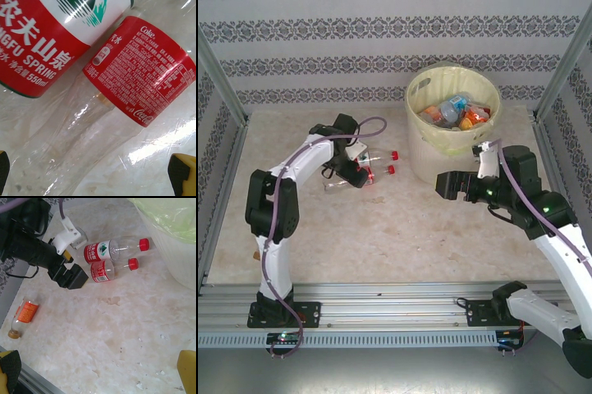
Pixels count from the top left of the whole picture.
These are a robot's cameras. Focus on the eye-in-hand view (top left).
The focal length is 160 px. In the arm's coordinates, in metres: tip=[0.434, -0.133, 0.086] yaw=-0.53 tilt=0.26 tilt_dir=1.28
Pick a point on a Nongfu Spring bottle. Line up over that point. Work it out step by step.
Nongfu Spring bottle: at (27, 54)
Spot straight below the gripper: (92, 121)
Error right in the picture ≈ -0.036 m
Error up in the picture ≈ 0.059 m
Picture right, in the arm's axes = (cos(yaw), sin(yaw)) = (cos(-0.53), sin(-0.53)) = (0.863, -0.506)
Picture up, in the arm's axes = (-sin(yaw), cos(yaw)) = (0.506, 0.863)
Move = error right × picture right + error up × picture up = -0.036 × (0.863, -0.506) + 0.059 × (0.506, 0.863) = (-0.001, 0.069) m
New position = tip + move = (0.434, -0.133) + (-0.001, 0.069) = (0.433, -0.064) m
Length of the move = √((-0.001)² + 0.069²) = 0.069 m
Lined up before moving (within 0.02 m)? 0.069 ≥ 0.02, so no
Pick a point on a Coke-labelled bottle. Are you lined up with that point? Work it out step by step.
Coke-labelled bottle: at (139, 70)
Spot straight below the gripper: (92, 121)
Error right in the picture ≈ 0.027 m
Error up in the picture ≈ 0.051 m
Picture right, in the arm's axes = (cos(yaw), sin(yaw)) = (cos(-0.53), sin(-0.53)) = (0.863, -0.506)
Picture up, in the arm's axes = (-sin(yaw), cos(yaw)) = (0.506, 0.863)
Move = error right × picture right + error up × picture up = 0.027 × (0.863, -0.506) + 0.051 × (0.506, 0.863) = (0.049, 0.030) m
New position = tip + move = (0.434, -0.133) + (0.049, 0.030) = (0.483, -0.103) m
Length of the move = √(0.049² + 0.030²) = 0.057 m
Lined up (within 0.02 m)? 0.057 ≥ 0.02, so no
